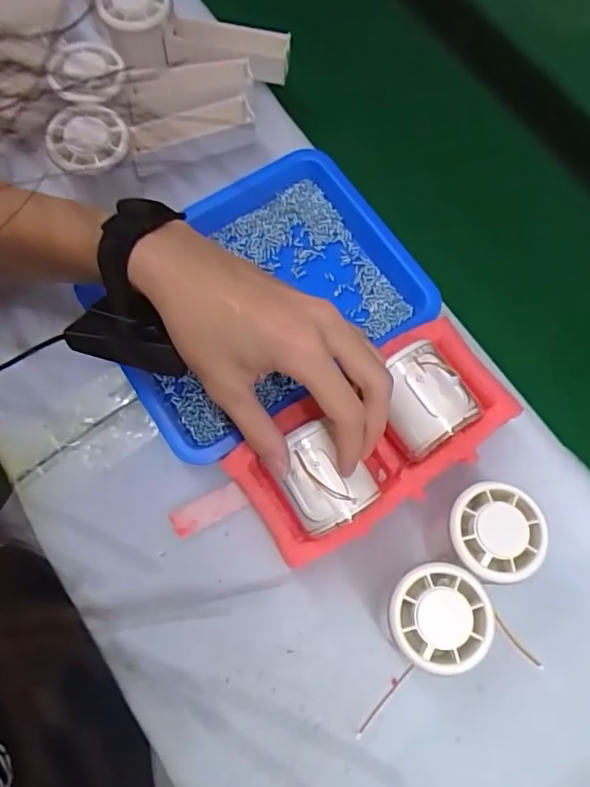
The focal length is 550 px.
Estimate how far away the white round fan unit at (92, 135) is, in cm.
40.0
